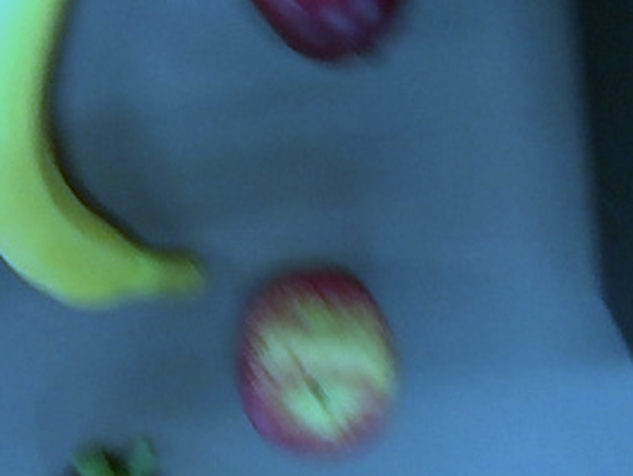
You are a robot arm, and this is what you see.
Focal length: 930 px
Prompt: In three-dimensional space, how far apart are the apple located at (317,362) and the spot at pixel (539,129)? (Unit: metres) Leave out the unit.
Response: 0.140

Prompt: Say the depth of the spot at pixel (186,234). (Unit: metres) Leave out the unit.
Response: 0.416

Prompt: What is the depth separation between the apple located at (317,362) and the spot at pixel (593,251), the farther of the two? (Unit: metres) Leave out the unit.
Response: 0.061

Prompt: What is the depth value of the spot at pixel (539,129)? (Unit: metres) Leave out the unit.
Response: 0.410

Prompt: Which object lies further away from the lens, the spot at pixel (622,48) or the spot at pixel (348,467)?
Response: spot at pixel (348,467)

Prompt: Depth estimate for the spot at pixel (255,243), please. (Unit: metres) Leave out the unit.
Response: 0.422

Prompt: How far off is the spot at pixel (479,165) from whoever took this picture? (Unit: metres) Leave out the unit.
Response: 0.415

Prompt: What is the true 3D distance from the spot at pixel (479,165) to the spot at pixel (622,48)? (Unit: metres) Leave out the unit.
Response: 0.089

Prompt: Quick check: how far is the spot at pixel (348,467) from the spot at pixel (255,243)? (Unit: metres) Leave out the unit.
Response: 0.141

